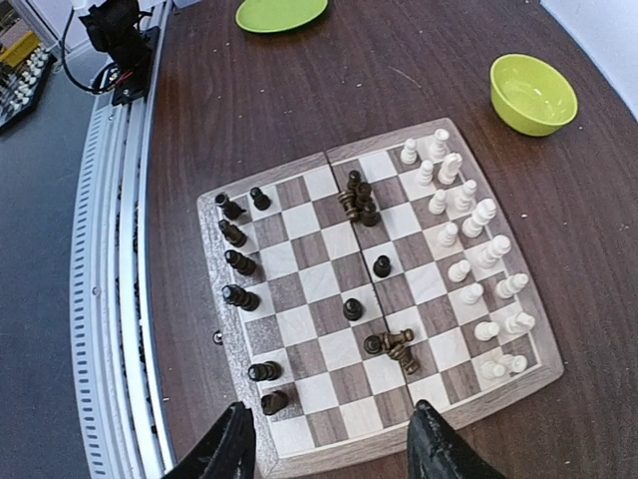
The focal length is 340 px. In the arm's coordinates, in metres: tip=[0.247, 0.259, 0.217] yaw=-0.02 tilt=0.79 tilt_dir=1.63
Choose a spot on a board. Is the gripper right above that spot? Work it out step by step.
Board: at (353, 398)
Spot straight below the gripper: (347, 384)
Offset right in the image ≈ 0.004 m
Offset up in the image ≈ -0.012 m
Image right, in the arm's axes = (cos(yaw), sin(yaw)) = (cos(-0.02), sin(-0.02)) = (1.000, -0.020)
Image up, in the arm's axes = (-sin(yaw), cos(yaw)) = (0.020, 1.000)
Move = offset right * image right + offset up * image up = 0.004 * (1.000, -0.020) + (-0.012) * (0.020, 1.000) = (0.004, -0.012) m
New position = tip + move = (0.247, 0.259) + (0.004, -0.012) = (0.251, 0.247) m
Distance to move = sqrt(0.004^2 + (-0.012)^2) = 0.013 m
Lined up (within 0.02 m)? 0.013 < 0.02, so yes
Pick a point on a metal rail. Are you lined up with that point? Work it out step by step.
Metal rail: at (118, 388)
Spot straight below the gripper: (347, 384)
Offset right in the image ≈ -0.252 m
Offset up in the image ≈ -0.025 m
Image right, in the arm's axes = (cos(yaw), sin(yaw)) = (cos(-0.02), sin(-0.02)) = (1.000, -0.020)
Image up, in the arm's axes = (-sin(yaw), cos(yaw)) = (0.020, 1.000)
Move = offset right * image right + offset up * image up = -0.252 * (1.000, -0.020) + (-0.025) * (0.020, 1.000) = (-0.253, -0.020) m
New position = tip + move = (0.247, 0.259) + (-0.253, -0.020) = (-0.006, 0.239) m
Distance to move = sqrt((-0.253)^2 + (-0.020)^2) = 0.254 m
Lined up (within 0.02 m)? 0.254 >= 0.02, so no
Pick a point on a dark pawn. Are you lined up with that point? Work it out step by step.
Dark pawn: at (260, 200)
Spot straight below the gripper: (347, 384)
Offset right in the image ≈ -0.075 m
Offset up in the image ≈ 0.165 m
Image right, in the arm's axes = (cos(yaw), sin(yaw)) = (cos(-0.02), sin(-0.02)) = (1.000, -0.020)
Image up, in the arm's axes = (-sin(yaw), cos(yaw)) = (0.020, 1.000)
Move = offset right * image right + offset up * image up = -0.075 * (1.000, -0.020) + 0.165 * (0.020, 1.000) = (-0.072, 0.167) m
New position = tip + move = (0.247, 0.259) + (-0.072, 0.167) = (0.175, 0.426) m
Distance to move = sqrt((-0.072)^2 + 0.167^2) = 0.182 m
Lined up (within 0.02 m)? 0.182 >= 0.02, so no
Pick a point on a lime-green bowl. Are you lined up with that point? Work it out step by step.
Lime-green bowl: at (534, 100)
Spot straight below the gripper: (347, 384)
Offset right in the image ≈ 0.253 m
Offset up in the image ≈ 0.305 m
Image right, in the arm's axes = (cos(yaw), sin(yaw)) = (cos(-0.02), sin(-0.02)) = (1.000, -0.020)
Image up, in the arm's axes = (-sin(yaw), cos(yaw)) = (0.020, 1.000)
Move = offset right * image right + offset up * image up = 0.253 * (1.000, -0.020) + 0.305 * (0.020, 1.000) = (0.259, 0.300) m
New position = tip + move = (0.247, 0.259) + (0.259, 0.300) = (0.506, 0.559) m
Distance to move = sqrt(0.259^2 + 0.300^2) = 0.396 m
Lined up (within 0.02 m)? 0.396 >= 0.02, so no
